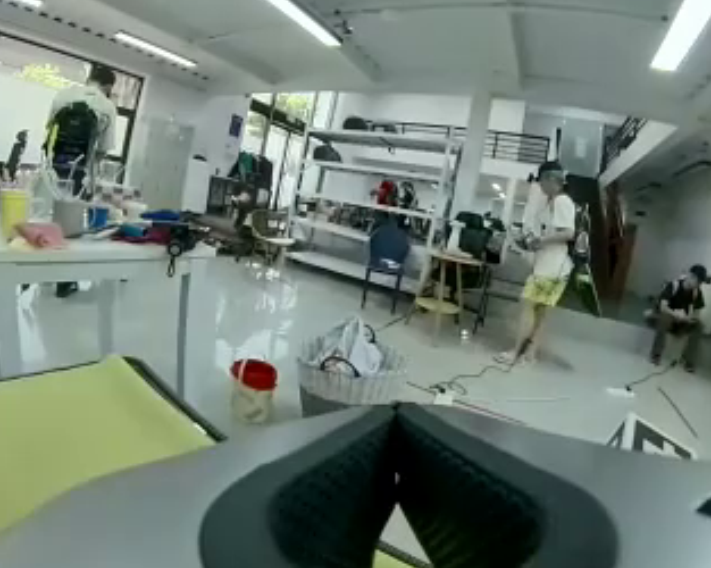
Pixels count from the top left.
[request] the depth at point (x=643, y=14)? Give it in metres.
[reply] 1.550
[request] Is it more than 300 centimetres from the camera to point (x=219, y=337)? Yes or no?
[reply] No
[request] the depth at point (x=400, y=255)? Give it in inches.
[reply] 134.8
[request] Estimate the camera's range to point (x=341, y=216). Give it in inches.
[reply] 177.8
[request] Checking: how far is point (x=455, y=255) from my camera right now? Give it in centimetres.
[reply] 265.3
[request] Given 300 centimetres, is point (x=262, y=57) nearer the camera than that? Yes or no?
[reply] No
